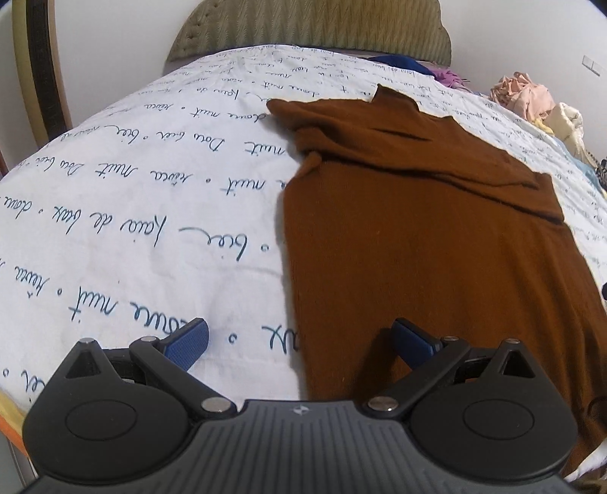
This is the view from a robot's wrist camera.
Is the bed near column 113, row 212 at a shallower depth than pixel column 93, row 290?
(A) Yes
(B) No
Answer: (B)
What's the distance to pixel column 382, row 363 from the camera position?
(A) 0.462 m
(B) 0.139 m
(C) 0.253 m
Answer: (B)
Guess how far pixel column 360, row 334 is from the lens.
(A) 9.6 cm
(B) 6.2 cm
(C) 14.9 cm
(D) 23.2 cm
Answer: (C)
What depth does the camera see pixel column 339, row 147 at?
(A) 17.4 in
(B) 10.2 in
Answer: (B)
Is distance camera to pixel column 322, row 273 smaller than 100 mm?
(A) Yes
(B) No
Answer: (B)
